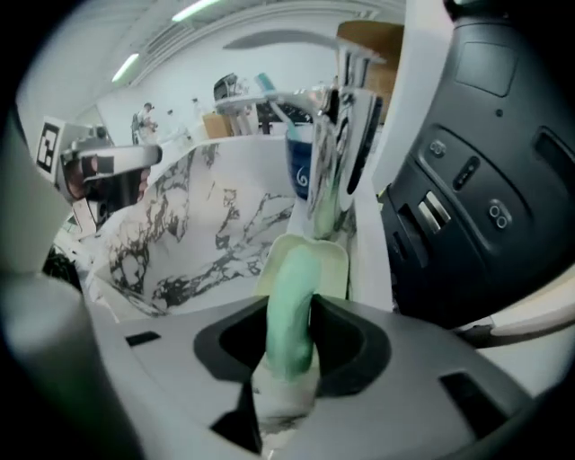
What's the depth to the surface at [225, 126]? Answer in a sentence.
The range from the camera to the surface at [225, 126] is 2254 mm.
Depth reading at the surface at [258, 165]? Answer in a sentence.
The camera sees the surface at [258, 165] at a depth of 346 mm.
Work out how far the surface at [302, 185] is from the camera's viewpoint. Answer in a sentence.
From the look of it, the surface at [302, 185] is 182 mm from the camera.
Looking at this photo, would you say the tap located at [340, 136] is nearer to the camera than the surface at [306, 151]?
yes
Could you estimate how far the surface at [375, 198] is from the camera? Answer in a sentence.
The camera is separated from the surface at [375, 198] by 157 mm.
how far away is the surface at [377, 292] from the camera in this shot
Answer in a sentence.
The distance from the camera to the surface at [377, 292] comes out to 95 mm.
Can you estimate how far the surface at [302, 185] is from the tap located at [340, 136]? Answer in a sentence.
The direct distance between the tap located at [340, 136] and the surface at [302, 185] works out to 106 mm.
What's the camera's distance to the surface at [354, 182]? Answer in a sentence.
From the viewpoint of this photo, the surface at [354, 182] is 101 mm away.
